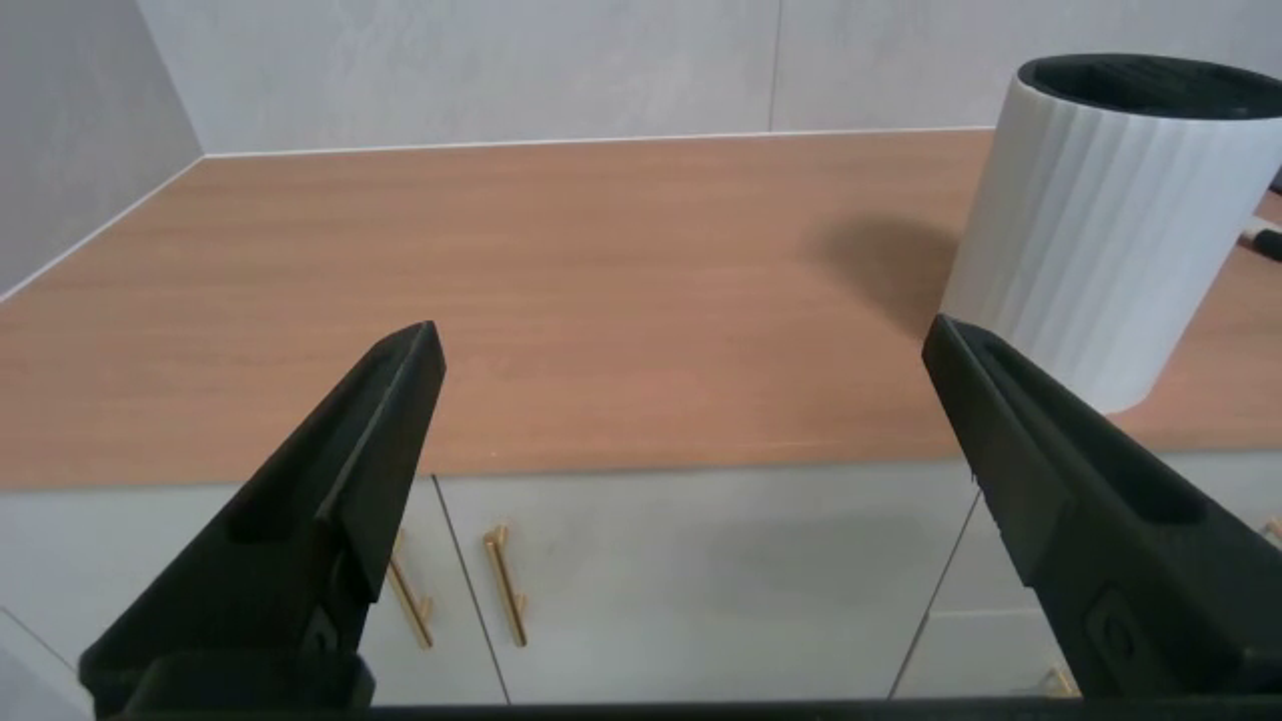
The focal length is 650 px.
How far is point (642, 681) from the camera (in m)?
0.623
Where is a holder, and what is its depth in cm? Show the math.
Location: (1112, 221)
Opposite edges: (997, 133), (1223, 265)
Size in the image = √((1223 − 997)² + (265 − 133)²) = 262 px
True size ≈ 13.7 cm
Distance from the camera = focal length × true size ÷ size in the image = 650 × 13.7 ÷ 262 = 34.0 cm
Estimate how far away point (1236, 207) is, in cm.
31.7
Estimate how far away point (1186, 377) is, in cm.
42.7
